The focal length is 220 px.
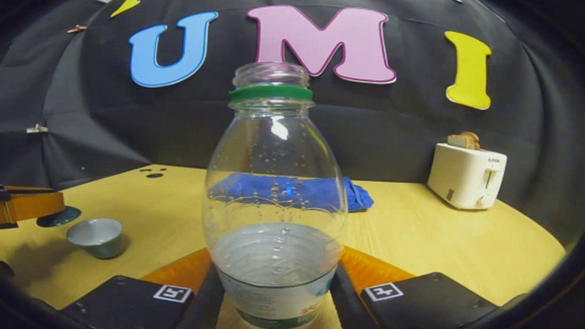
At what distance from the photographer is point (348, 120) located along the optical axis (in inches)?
20.56

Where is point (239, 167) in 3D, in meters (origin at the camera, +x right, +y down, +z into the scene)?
(-0.020, 0.001, 0.079)

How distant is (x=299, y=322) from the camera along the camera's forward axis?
9.6cm

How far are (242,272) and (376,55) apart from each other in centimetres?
57.5

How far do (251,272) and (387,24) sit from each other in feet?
2.14

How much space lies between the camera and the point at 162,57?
1.521ft

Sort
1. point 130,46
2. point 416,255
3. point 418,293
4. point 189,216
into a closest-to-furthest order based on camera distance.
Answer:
point 418,293 < point 416,255 < point 189,216 < point 130,46

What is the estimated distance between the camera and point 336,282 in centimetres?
9.8

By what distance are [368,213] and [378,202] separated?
71 mm

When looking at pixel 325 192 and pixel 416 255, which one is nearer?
pixel 325 192

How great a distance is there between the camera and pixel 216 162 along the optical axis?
85 millimetres

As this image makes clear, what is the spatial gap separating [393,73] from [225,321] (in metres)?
0.62

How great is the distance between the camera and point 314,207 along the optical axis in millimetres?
81

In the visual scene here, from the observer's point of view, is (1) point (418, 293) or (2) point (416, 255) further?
(2) point (416, 255)

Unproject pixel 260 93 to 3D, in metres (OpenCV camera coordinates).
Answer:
(-0.012, -0.031, 0.078)

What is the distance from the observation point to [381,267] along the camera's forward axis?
0.325 feet

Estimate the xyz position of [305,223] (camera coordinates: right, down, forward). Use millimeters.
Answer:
(5, 26, 79)

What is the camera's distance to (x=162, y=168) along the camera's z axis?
62.7cm

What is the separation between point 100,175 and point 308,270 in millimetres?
766

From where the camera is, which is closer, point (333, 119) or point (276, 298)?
point (276, 298)

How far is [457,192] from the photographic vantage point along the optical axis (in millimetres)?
373

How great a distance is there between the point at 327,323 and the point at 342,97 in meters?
0.51

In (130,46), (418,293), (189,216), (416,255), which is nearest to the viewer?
(418,293)
